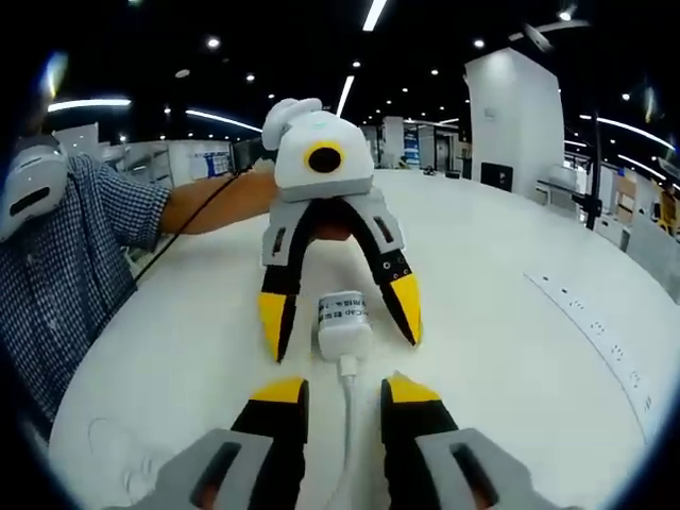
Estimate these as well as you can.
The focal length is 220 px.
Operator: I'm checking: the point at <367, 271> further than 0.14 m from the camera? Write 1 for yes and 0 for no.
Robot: 1
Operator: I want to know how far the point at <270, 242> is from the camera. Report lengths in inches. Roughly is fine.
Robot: Measured from the camera, the point at <270, 242> is 7 in away.
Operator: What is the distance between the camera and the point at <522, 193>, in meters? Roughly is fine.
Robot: From the lens, the point at <522, 193> is about 1.85 m away.
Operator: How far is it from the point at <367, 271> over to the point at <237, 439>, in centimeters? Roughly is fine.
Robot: Going straight from the point at <367, 271> to the point at <237, 439> covers 23 cm.
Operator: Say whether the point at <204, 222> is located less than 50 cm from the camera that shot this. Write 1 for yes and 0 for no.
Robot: 1
